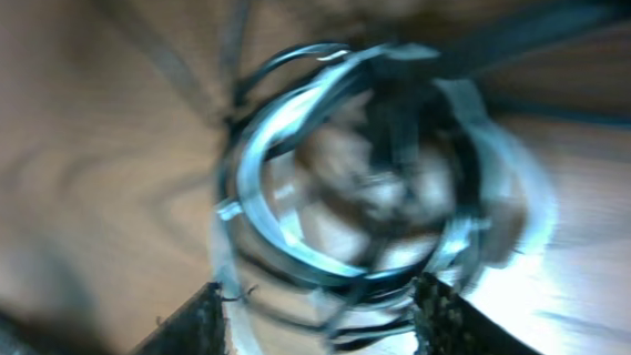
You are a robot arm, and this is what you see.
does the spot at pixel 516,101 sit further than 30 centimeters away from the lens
no
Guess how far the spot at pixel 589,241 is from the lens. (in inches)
Somewhere near 5 inches.
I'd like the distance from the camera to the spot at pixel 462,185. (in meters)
That's 0.14 meters.
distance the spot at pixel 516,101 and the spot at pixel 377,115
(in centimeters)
About 5 centimeters.
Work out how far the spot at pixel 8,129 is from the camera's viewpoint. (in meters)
The depth is 0.32 meters.
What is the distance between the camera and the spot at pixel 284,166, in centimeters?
Looks like 18 centimeters.
